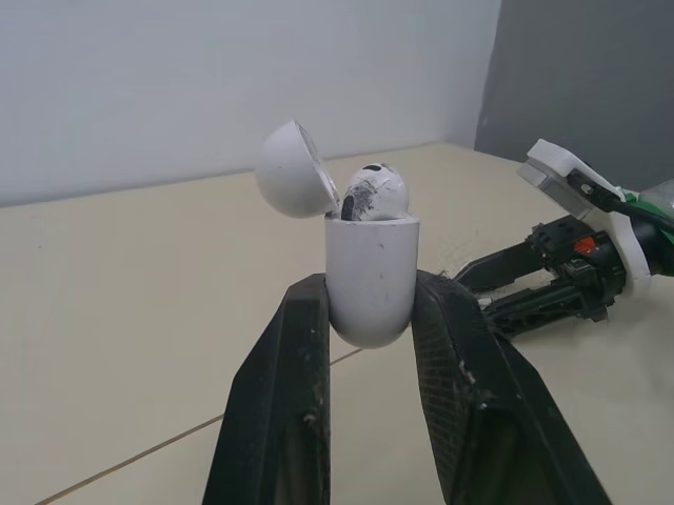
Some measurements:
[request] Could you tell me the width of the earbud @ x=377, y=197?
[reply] 1.3 centimetres
